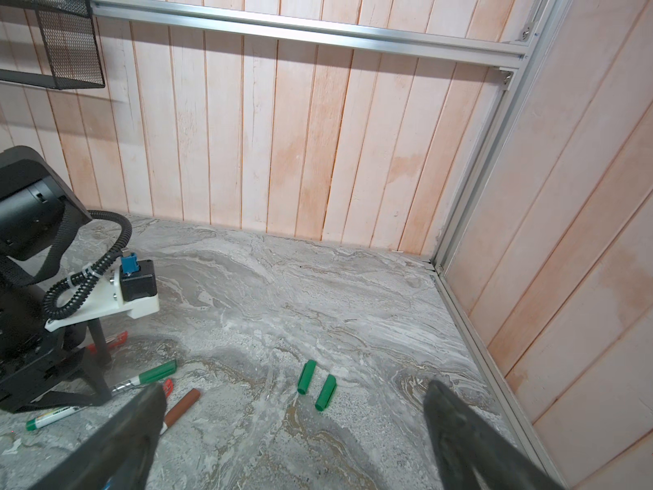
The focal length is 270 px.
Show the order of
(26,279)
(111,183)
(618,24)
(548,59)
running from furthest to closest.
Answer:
(111,183)
(548,59)
(618,24)
(26,279)

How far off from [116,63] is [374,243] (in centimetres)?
65.8

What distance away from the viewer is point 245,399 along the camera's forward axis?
319 mm

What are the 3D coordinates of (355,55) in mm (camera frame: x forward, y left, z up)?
(506, -50, 325)

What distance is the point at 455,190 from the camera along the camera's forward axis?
60.3 cm

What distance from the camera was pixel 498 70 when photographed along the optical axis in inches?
20.19

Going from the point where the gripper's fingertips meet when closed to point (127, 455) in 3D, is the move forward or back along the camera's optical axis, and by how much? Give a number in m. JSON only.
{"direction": "back", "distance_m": 0.033}

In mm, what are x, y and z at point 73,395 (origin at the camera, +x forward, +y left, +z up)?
(246, 252, -140)

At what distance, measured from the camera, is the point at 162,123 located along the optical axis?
56.0 centimetres

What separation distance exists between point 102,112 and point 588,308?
89.4 centimetres

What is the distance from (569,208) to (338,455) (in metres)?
0.41

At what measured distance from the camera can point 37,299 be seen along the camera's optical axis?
0.667 feet

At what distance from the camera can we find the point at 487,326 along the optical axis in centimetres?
51.1

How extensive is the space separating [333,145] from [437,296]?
346mm

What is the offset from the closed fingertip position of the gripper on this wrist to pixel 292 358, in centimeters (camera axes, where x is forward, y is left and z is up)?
(28.1, 3.9, -9.7)

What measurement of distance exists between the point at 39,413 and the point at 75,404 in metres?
0.07

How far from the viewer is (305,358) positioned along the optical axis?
380mm

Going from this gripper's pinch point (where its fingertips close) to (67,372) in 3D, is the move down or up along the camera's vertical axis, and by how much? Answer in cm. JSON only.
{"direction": "down", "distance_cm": 5.8}

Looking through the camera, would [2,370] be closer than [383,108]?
Yes

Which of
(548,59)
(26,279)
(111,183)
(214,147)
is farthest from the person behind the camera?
(111,183)

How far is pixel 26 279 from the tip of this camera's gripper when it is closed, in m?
0.24

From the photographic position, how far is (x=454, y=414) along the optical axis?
3.54 inches

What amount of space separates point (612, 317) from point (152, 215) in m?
0.83

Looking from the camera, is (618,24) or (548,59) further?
(548,59)

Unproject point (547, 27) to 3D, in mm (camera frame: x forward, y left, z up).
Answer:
(452, -332, 307)

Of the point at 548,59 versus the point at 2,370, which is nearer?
the point at 2,370

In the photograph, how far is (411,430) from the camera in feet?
1.08
